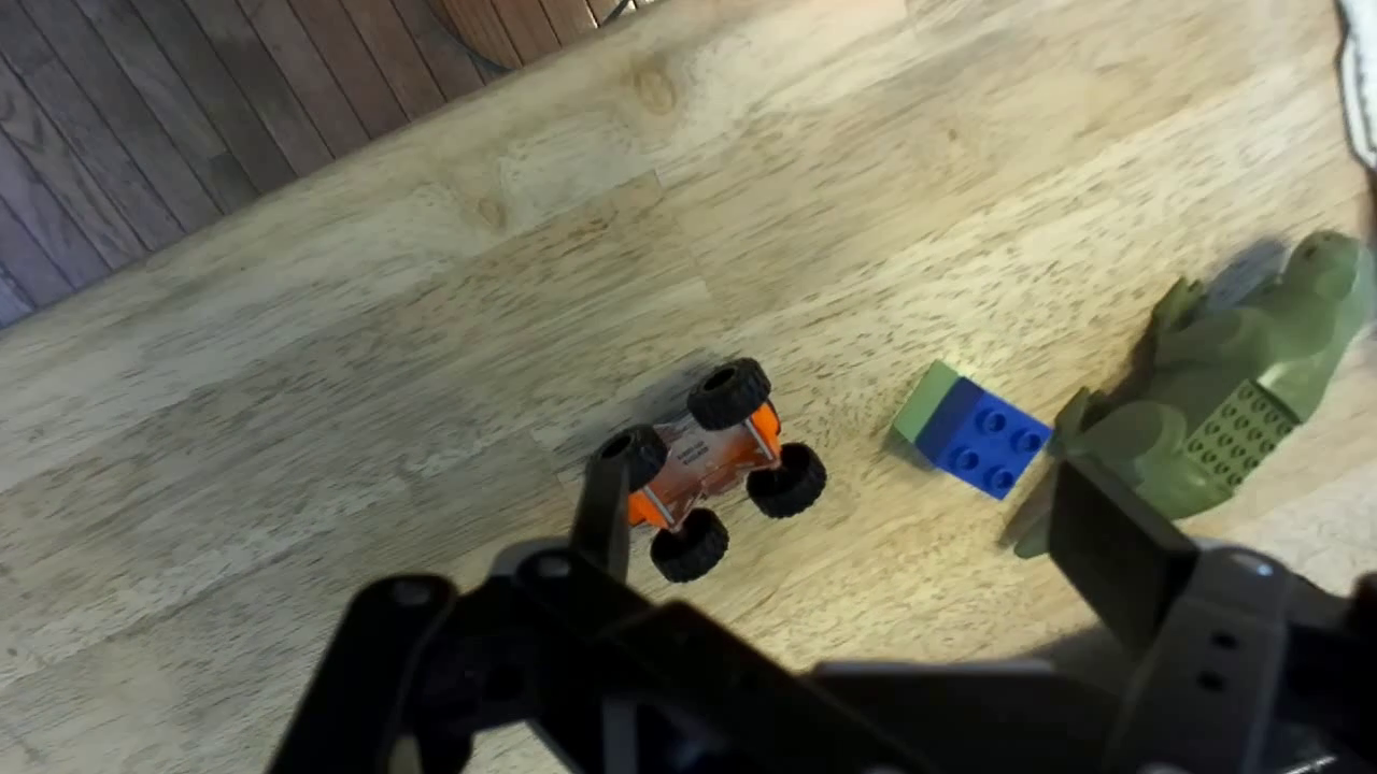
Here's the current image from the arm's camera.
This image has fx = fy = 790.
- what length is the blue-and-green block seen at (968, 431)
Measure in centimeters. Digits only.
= 4.9
